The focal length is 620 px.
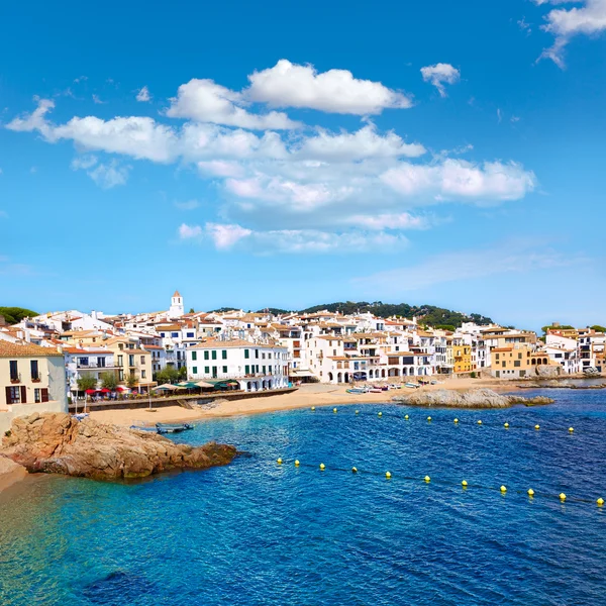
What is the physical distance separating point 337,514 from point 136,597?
48.4ft

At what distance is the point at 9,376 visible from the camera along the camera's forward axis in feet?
175

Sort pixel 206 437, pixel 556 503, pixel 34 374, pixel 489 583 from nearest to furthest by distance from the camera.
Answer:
pixel 489 583 → pixel 556 503 → pixel 34 374 → pixel 206 437

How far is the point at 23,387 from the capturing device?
5409cm

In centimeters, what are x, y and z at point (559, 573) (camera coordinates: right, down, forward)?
(1189, 1255, 2864)

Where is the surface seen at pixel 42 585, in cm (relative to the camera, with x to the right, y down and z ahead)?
(-1174, 1275, 2784)

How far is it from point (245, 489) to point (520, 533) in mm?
18968

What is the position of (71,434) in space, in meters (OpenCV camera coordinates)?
(-19.07, 10.85, 50.75)

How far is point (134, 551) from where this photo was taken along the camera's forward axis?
31.8 meters

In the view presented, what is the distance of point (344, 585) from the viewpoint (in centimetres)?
2777

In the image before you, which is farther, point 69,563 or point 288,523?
point 288,523

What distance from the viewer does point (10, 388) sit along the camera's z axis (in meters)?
53.2

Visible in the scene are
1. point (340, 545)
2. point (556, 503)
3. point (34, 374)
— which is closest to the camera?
point (340, 545)

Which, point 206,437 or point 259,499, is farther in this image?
point 206,437

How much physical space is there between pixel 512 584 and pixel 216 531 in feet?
53.2

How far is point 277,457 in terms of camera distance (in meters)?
55.3

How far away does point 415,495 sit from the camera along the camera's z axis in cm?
4228

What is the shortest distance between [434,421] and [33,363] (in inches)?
1880

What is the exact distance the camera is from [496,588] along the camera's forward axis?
1067 inches

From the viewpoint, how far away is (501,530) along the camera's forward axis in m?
34.6

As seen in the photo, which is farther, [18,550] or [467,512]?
[467,512]

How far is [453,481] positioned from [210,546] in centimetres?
2080

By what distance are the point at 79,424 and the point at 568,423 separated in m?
55.0
